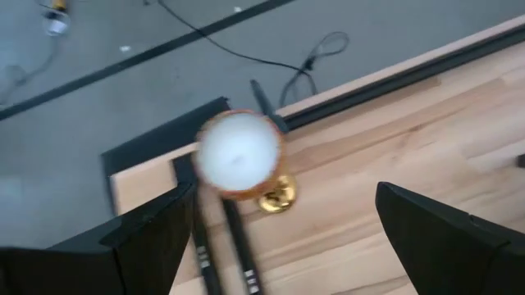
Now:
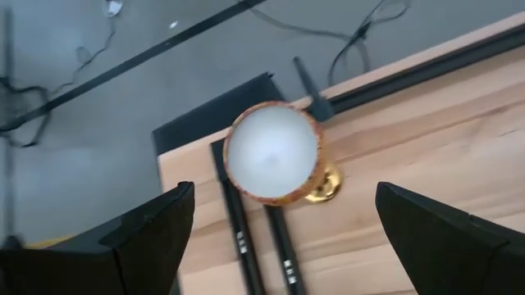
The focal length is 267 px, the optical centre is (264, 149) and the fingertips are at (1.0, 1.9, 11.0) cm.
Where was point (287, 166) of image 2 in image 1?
[252, 164]
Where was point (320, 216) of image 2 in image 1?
[277, 226]
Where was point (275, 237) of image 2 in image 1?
[236, 249]
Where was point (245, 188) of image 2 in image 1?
[217, 184]
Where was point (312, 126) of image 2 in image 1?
[274, 129]
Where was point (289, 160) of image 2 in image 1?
[254, 159]
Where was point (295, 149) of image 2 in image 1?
[260, 150]
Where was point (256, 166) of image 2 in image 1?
[225, 165]
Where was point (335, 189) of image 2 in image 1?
[290, 200]
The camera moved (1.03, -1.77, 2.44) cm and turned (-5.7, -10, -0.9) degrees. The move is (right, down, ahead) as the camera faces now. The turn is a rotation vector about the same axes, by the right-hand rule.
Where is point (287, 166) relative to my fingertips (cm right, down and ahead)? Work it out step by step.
Match in image 1: (252, 164)
Lens distortion: small
With the camera's turn undone = (252, 164) rotated by (5.7, 10, 0.9) degrees = (299, 138)
Parallax in y = 138 − 166 = -28 px
Pixels from centre = 138 − 149 = -11 px
Depth = (focal length × move down − pixels from centre × move ahead) / parallax = (267 × (-1.77) − (-11) × 2.44) / (-28) = (-472.59 − (-26.84)) / (-28) = -445.75 / (-28) = 15.9 cm
Right of the camera = (x − centre x) × depth / focal length = (287 − 264) × 15.9 / 267 = 1.4 cm
Down from the camera = (y − centre y) × depth / focal length = (166 − 149) × 15.9 / 267 = 1.0 cm
From the fingertips = (right, down, depth) − fingertips = (1.4, 1.0, 15.9) − (1.0, 1.9, 11.0) = (0.4, -0.9, 4.9) cm
Between the fingers? no
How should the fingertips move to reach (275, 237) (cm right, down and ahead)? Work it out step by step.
Match in image 1: (236, 249)
Lens distortion: small
With the camera's turn undone = (236, 249) rotated by (5.7, 10, 0.9) degrees = (282, 219)
Parallax in y = 219 − 237 = -18 px
Pixels from centre = 219 − 149 = 70 px
Depth = (focal length × move down − pixels from centre × move ahead) / parallax = (267 × (-1.77) − 70 × 2.44) / (-18) = (-472.59 − 170.8) / (-18) = -643.39 / (-18) = 35.7 cm
Right of the camera = (x − centre x) × depth / focal length = (275 − 264) × 35.7 / 267 = 1.5 cm
Down from the camera = (y − centre y) × depth / focal length = (237 − 149) × 35.7 / 267 = 11.8 cm
From the fingertips = (right, down, depth) − fingertips = (1.5, 11.8, 35.7) − (1.0, 1.9, 11.0) = (0.5, 9.9, 24.7) cm
Between the fingers? no
